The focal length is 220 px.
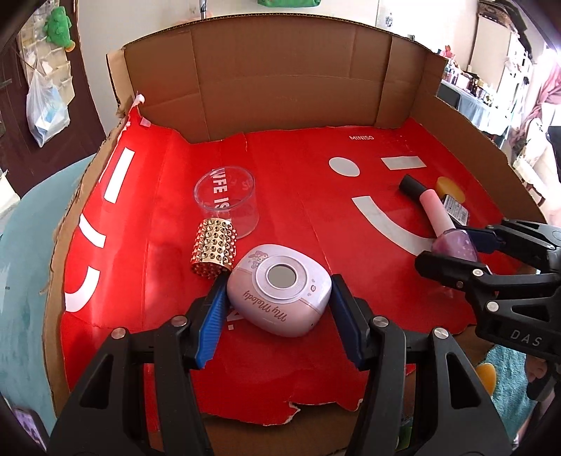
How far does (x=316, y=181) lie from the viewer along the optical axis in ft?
0.600

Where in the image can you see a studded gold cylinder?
(214, 252)

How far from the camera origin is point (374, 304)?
4.66 inches

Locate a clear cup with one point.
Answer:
(228, 203)

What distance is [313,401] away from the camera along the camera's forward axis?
3.17 inches

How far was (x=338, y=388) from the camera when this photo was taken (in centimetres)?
8.5

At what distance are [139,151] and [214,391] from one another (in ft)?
0.627

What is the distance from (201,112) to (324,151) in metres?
0.136

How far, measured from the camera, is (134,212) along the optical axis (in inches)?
5.02

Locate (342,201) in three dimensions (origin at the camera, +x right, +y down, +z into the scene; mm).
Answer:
(51, -18, 169)

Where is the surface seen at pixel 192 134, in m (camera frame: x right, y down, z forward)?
(-0.094, -0.099, 0.210)

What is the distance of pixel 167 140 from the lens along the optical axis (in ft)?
0.607

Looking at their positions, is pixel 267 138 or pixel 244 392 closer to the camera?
pixel 244 392

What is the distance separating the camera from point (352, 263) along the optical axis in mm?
135

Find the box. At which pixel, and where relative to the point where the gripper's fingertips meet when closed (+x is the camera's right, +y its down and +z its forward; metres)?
[274, 91], offset (-0.004, -0.173, 0.066)

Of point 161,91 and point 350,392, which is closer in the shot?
point 350,392

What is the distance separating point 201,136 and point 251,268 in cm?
17.8

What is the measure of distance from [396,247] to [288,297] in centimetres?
9.8

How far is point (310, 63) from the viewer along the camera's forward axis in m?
0.176

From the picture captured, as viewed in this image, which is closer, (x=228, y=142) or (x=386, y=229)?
(x=386, y=229)
